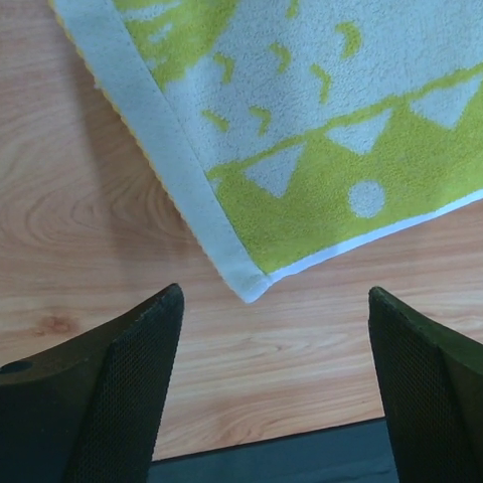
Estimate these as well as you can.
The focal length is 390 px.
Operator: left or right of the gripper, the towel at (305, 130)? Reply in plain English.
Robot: From the hand's current position, the towel at (305, 130) is to the right.
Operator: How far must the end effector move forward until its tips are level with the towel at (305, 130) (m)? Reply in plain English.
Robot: Looking down the gripper's axis, the fingertips are behind the towel at (305, 130) by 0.039m.
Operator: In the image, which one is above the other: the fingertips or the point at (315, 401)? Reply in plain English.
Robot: In the image, the fingertips are above the point at (315, 401).
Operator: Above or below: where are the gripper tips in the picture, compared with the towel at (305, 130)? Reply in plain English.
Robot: The gripper tips appear below the towel at (305, 130) in the picture.
